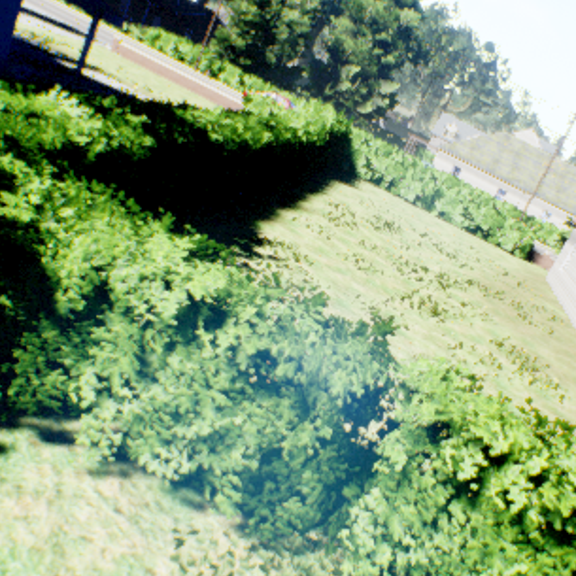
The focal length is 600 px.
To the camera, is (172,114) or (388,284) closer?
(172,114)

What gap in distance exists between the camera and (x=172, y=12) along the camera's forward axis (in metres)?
69.8

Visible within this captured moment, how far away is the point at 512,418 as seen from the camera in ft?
18.2

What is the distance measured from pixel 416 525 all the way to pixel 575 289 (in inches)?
888

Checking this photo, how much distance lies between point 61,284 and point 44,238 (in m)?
0.48

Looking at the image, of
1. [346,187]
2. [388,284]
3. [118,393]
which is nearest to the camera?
[118,393]

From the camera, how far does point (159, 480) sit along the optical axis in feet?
21.1

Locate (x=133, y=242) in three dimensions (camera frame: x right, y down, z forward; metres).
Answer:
(-1.38, -0.44, 5.91)

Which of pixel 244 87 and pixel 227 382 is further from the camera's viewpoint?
pixel 244 87

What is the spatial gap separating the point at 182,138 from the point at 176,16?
6656cm

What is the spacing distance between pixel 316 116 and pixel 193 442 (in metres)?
25.7

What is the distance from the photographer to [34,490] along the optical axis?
19.0 ft

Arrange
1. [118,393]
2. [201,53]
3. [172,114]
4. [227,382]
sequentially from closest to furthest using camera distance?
[227,382] < [118,393] < [172,114] < [201,53]

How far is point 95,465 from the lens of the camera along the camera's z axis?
6.33 metres

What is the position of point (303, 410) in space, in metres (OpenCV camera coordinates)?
(0.17, 1.09, 5.53)

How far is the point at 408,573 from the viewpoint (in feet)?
19.3

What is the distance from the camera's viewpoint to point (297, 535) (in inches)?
241

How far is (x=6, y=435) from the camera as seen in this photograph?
248 inches

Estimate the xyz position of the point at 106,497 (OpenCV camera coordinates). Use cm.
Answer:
(-161, 192, 600)

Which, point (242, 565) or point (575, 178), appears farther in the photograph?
point (575, 178)

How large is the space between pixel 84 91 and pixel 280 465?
21.8 metres

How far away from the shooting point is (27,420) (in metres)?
6.58

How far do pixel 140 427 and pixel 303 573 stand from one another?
6.85 ft
